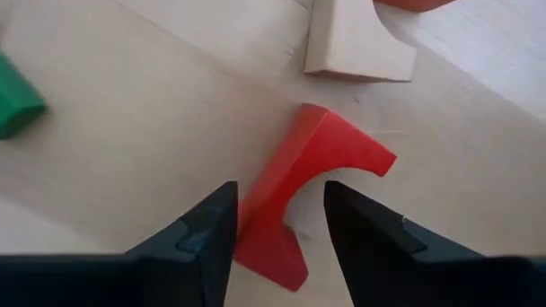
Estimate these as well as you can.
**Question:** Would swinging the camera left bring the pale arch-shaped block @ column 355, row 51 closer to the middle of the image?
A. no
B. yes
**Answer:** A

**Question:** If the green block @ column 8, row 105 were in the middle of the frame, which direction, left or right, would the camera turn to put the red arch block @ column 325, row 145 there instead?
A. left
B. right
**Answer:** B

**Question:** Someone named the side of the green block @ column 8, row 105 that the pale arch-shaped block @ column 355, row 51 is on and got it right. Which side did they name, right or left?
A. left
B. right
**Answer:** B

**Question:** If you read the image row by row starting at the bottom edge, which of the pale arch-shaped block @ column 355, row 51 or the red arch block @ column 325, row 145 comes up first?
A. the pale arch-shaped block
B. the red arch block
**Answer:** B

